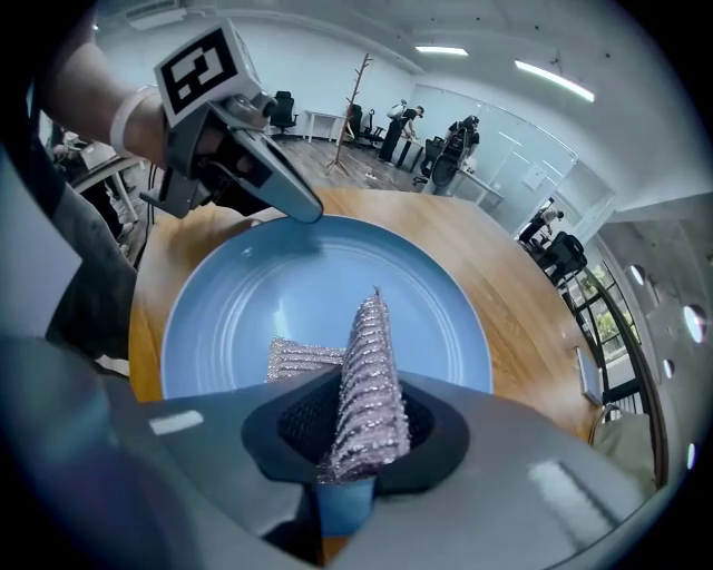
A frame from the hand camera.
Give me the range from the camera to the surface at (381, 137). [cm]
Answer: Measured from the camera, the surface at (381, 137) is 371.0 centimetres away.
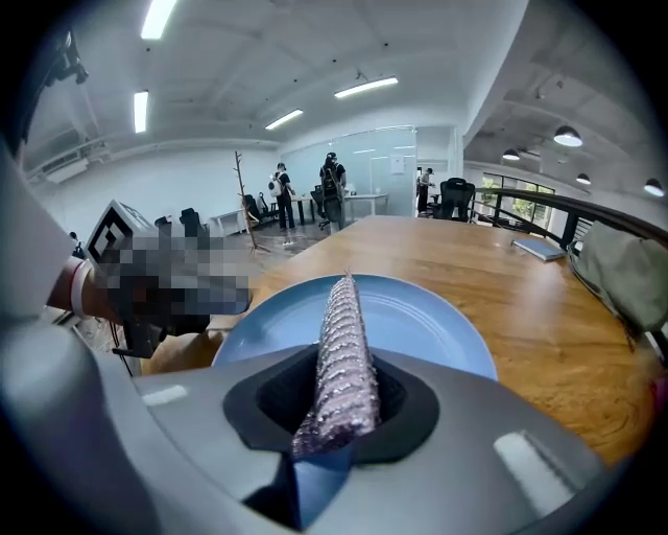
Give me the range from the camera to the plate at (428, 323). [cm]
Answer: Measured from the camera, the plate at (428, 323) is 16.0 centimetres away.
